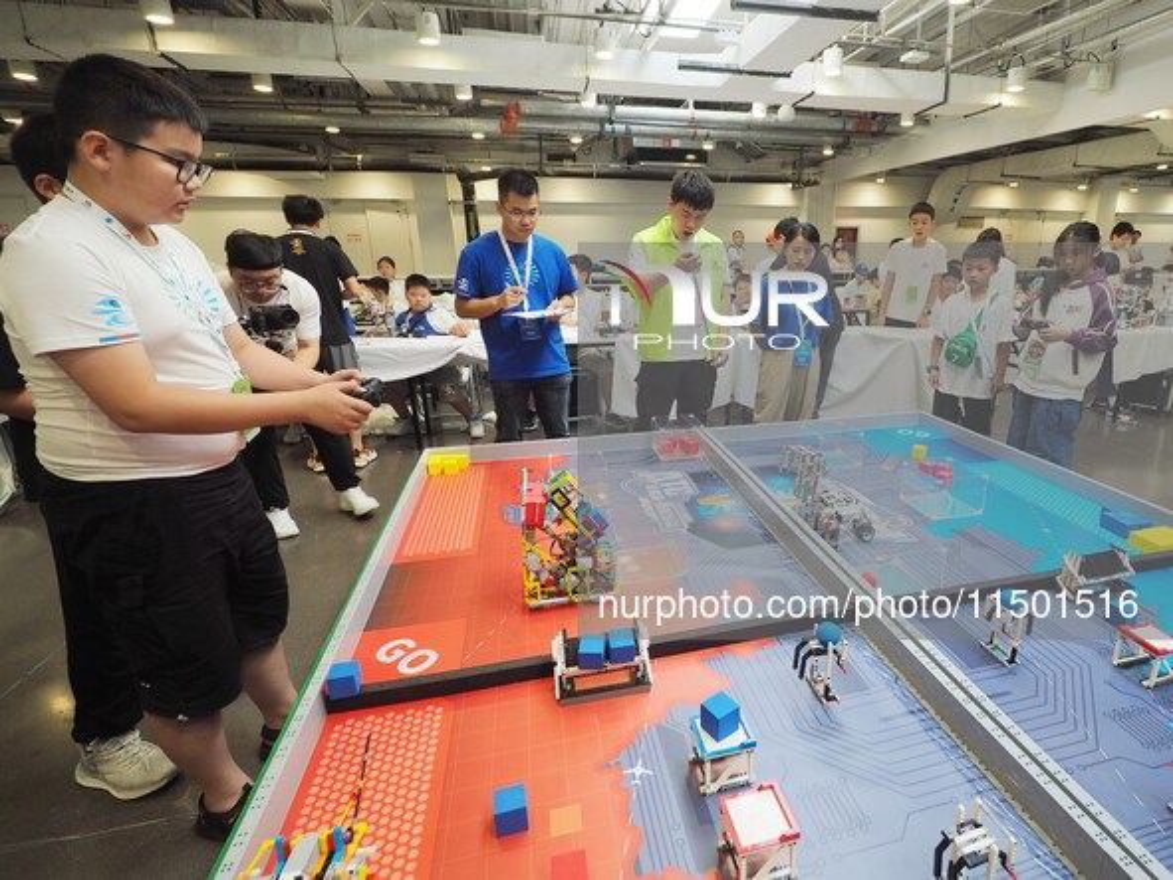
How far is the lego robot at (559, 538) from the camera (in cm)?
113.5
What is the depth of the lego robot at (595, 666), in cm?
90.1
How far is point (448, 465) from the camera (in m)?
1.768
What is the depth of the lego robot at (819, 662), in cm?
86.6
